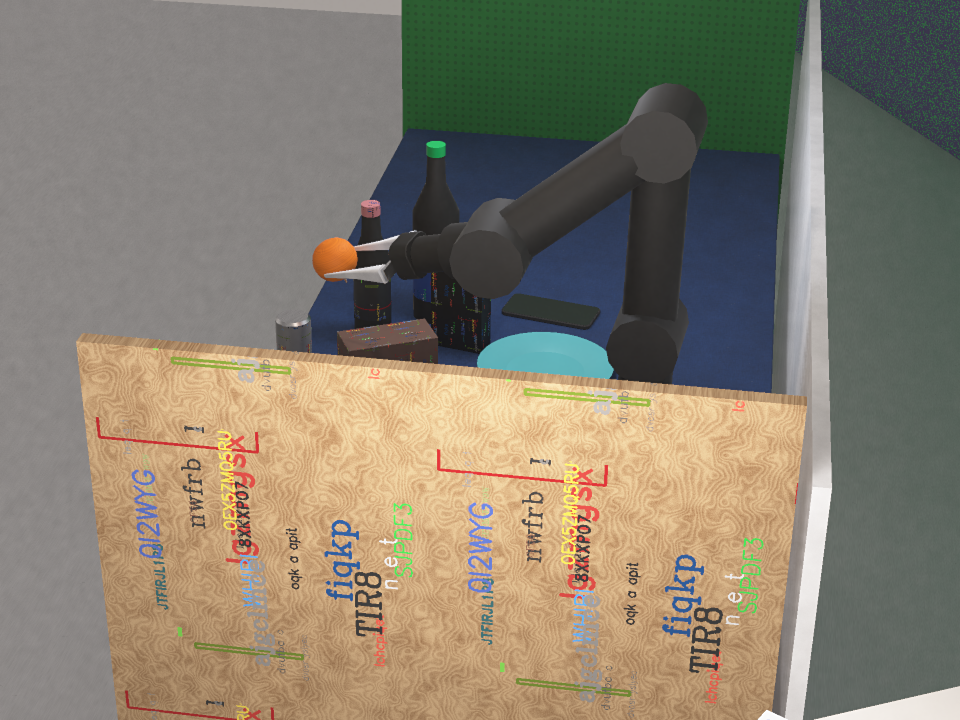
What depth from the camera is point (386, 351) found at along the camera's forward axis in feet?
8.879

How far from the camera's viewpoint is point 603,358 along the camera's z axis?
280.0 centimetres

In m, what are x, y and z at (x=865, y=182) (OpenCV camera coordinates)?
(1.250, -0.576, 5.773)

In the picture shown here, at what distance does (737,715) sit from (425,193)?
1.115 metres

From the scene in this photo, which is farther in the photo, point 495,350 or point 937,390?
point 937,390

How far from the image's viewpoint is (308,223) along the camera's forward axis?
5.441 meters

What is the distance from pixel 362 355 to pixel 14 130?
375.7cm

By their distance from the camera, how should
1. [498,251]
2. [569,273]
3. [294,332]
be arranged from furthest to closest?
[569,273] → [294,332] → [498,251]

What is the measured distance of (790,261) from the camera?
10.356 feet

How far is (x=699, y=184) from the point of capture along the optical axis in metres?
3.453

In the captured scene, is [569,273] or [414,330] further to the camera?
[569,273]

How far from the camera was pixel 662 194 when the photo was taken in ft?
7.716

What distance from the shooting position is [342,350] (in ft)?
8.928

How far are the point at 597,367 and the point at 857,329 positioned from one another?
88.81 inches

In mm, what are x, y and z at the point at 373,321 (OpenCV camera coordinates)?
(-170, -62, 2847)

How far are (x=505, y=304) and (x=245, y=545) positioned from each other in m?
1.040

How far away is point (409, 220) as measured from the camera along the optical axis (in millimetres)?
3288

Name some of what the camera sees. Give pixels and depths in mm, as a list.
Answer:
- phone [551,311]: 2953 mm
